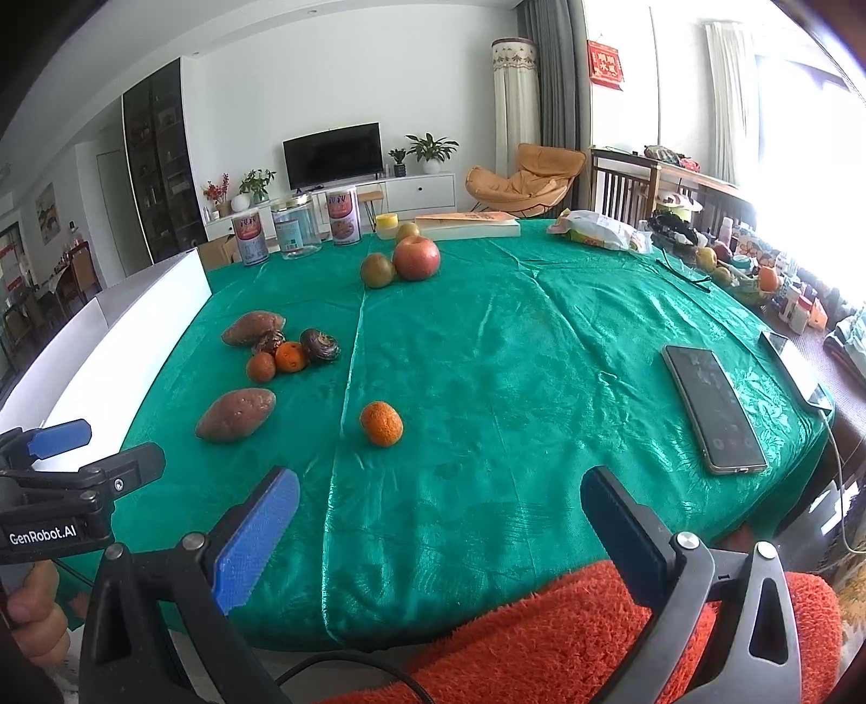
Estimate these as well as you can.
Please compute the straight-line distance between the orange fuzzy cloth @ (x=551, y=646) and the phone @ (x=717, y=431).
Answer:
Looks like 8.8 inches.
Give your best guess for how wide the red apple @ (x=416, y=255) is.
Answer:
Roughly 2.6 inches.
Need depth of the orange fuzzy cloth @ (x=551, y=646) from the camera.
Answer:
4.0 inches.
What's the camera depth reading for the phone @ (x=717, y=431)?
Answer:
About 8.1 inches.
